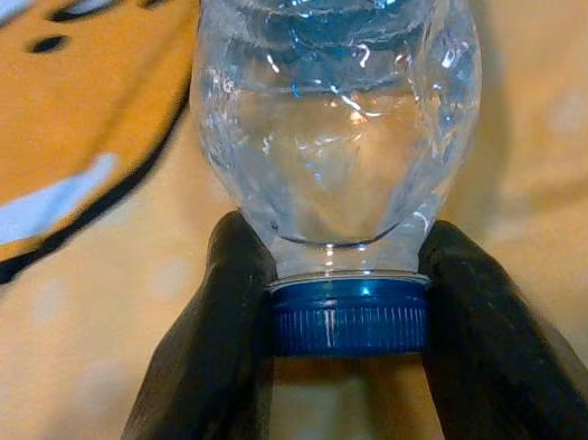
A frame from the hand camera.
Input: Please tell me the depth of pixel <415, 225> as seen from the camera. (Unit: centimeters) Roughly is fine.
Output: Somewhere near 9 centimeters.
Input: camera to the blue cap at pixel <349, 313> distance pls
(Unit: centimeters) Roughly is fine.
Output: The blue cap at pixel <349, 313> sits about 8 centimeters away.
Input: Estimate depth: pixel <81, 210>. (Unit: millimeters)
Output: Its depth is about 116 millimeters.
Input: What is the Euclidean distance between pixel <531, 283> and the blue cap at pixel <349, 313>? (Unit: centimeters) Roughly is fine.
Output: Looks like 4 centimeters.
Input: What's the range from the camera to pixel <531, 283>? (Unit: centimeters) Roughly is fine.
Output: Looks like 8 centimeters.
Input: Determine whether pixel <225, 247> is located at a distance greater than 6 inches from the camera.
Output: No.
